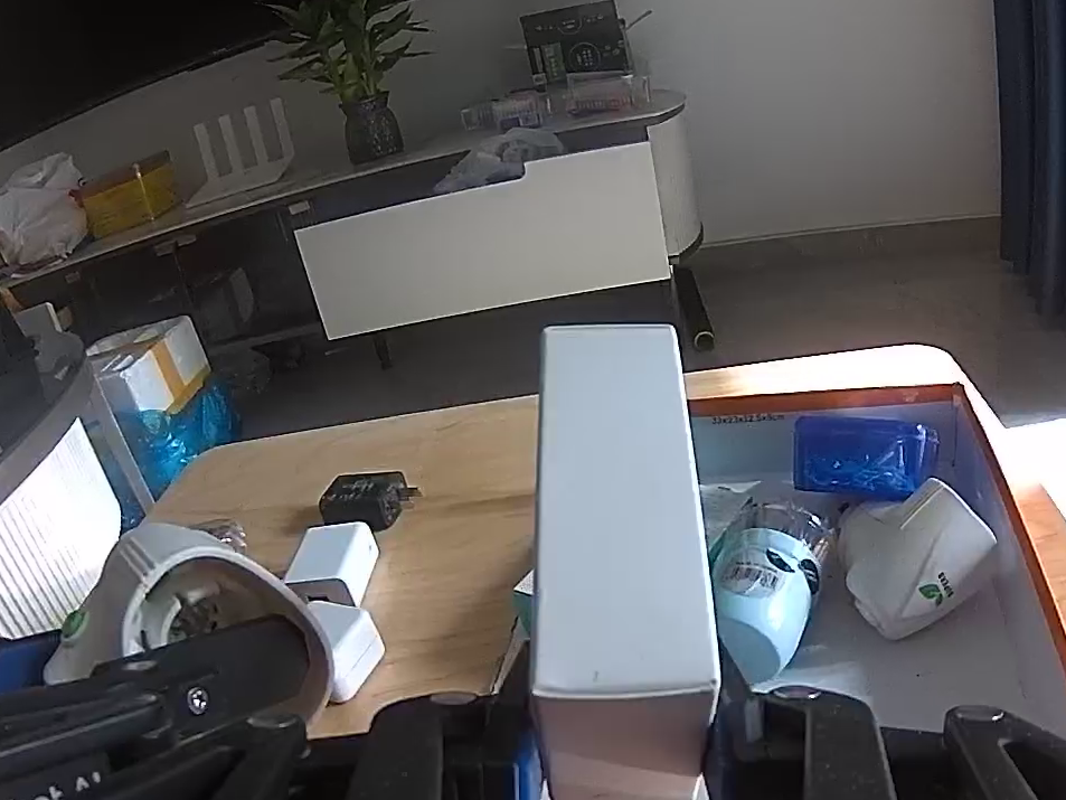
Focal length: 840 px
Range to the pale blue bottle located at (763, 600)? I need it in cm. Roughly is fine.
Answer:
31
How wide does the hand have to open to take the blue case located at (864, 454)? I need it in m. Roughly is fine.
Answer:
0.04
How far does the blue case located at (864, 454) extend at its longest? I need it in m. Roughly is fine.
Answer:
0.06
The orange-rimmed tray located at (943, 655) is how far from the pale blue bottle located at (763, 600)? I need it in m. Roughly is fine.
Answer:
0.08
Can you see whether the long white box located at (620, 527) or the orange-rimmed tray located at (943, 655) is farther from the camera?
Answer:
orange-rimmed tray
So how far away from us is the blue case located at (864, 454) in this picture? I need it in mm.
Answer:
347
